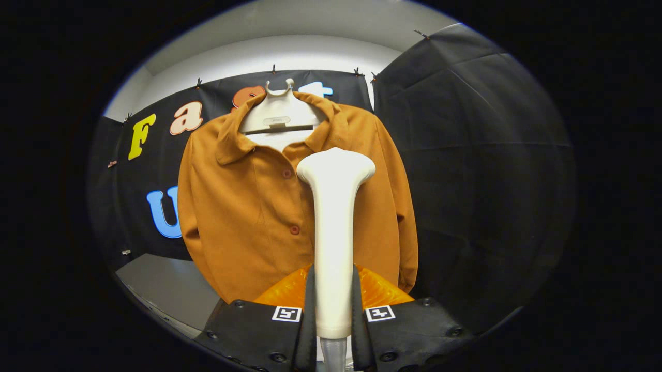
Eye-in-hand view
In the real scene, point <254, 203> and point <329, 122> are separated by 0.202 m, point to point.
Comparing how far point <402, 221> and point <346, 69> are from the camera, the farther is point <346, 69>.
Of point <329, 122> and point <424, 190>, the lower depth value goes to point <329, 122>.
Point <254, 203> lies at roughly 0.256 m from the camera.
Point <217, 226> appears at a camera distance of 0.238 m.
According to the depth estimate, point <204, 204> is 0.235 m from the camera.
